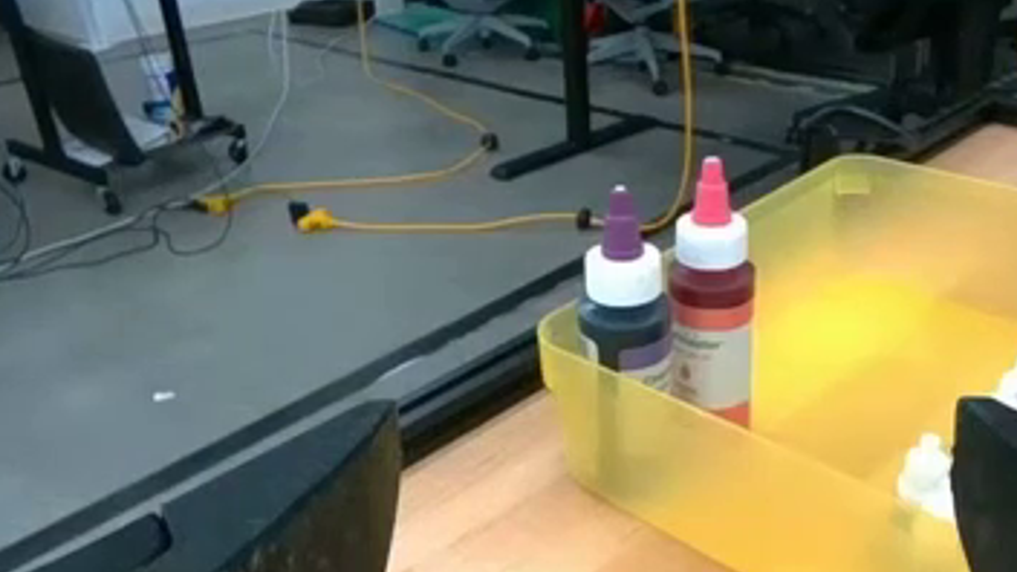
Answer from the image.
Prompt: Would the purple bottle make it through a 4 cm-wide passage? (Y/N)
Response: Y

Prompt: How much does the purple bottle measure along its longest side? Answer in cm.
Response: roughly 6.8 cm

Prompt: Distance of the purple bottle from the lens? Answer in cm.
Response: roughly 33.6 cm

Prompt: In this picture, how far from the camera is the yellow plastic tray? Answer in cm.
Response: roughly 50.2 cm

